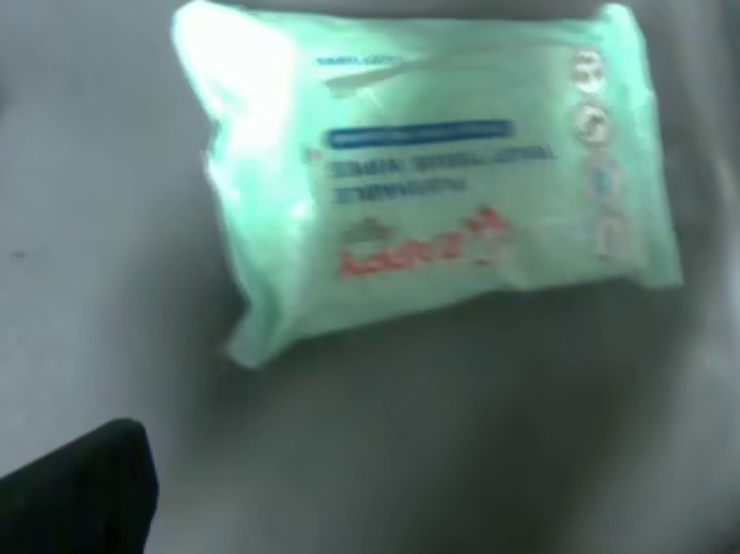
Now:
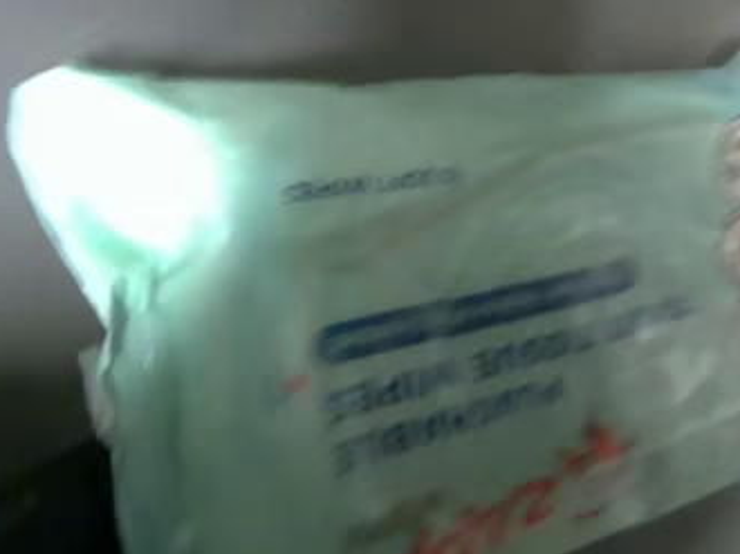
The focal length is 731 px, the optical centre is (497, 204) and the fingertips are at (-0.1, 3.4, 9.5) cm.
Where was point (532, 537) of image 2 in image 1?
[449, 266]
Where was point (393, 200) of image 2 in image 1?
[367, 69]
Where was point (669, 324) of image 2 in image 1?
[535, 159]
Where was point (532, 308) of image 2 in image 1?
[448, 137]
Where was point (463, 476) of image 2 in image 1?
[407, 221]
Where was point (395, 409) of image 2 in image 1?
[368, 177]
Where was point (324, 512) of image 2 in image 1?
[329, 221]
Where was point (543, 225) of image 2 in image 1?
[456, 93]
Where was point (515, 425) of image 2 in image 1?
[437, 199]
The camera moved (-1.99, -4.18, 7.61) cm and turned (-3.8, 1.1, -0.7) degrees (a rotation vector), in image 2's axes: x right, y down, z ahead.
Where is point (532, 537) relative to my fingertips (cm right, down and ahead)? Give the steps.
Match in image 1: (449, 266)
Lens distortion: small
With the camera's turn undone = (449, 266) rotated by (3.8, -1.1, 0.7) degrees = (435, 217)
Parallax in y = 217 - 537 = -320 px
Pixels from centre = 217 - 204 = 13 px
Depth = (focal length * move down - pixels from centre * move ahead) / parallax = (731 * (-4.18) - 13 * 7.61) / (-320) = (-3055.58 - 98.93) / (-320) = -3154.51 / (-320) = 9.9 cm
Right of the camera = (x - centre x) * depth / focal length = (532 - 497) * 9.9 / 731 = 0.5 cm
Down from the camera = (y - centre y) * depth / focal length = (537 - 204) * 9.9 / 731 = 4.5 cm
From the fingertips = (right, down, depth) - fingertips = (0.5, 4.5, 9.9) - (-0.1, 3.4, 9.5) = (0.6, 1.1, 0.4) cm
Would the fingertips close on that exact spot? maybe
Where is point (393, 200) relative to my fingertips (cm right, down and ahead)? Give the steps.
Match in image 1: (367, 69)
Lens distortion: small
With the camera's turn undone = (367, 69) rotated by (3.8, -1.1, 0.7) degrees = (352, 16)
Parallax in y = 16 - 200 = -184 px
Pixels from centre = 16 - 204 = -188 px
Depth = (focal length * move down - pixels from centre * move ahead) / parallax = (731 * (-4.18) - (-188) * 7.61) / (-184) = (-3055.58 - (-1430.68)) / (-184) = -1624.9 / (-184) = 8.8 cm
Right of the camera = (x - centre x) * depth / focal length = (393 - 497) * 8.8 / 731 = -1.3 cm
Down from the camera = (y - centre y) * depth / focal length = (200 - 204) * 8.8 / 731 = 0.0 cm
From the fingertips = (right, down, depth) - fingertips = (-1.3, 0.0, 8.8) - (-0.1, 3.4, 9.5) = (-1.2, -3.4, -0.7) cm
Would the fingertips close on that exact spot? no
